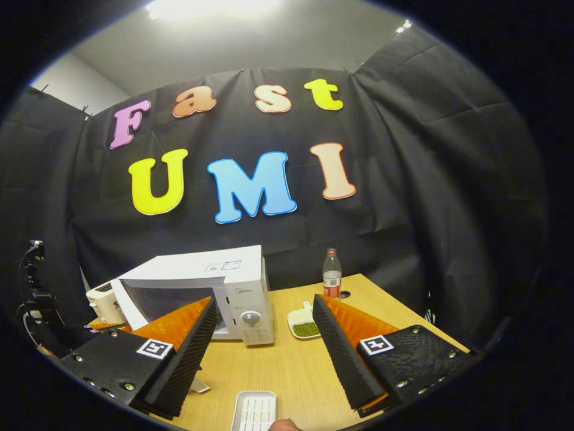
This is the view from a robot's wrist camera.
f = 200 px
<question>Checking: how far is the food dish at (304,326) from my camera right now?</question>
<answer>45.4 cm, roughly.</answer>
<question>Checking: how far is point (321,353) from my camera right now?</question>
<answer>33.6 cm, roughly.</answer>
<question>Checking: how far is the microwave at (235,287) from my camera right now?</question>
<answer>35.4 cm, roughly.</answer>
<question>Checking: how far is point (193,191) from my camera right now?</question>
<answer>75.7 cm, roughly.</answer>
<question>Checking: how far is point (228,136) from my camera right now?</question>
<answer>79.2 cm, roughly.</answer>
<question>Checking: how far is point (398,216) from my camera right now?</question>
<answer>82.8 cm, roughly.</answer>
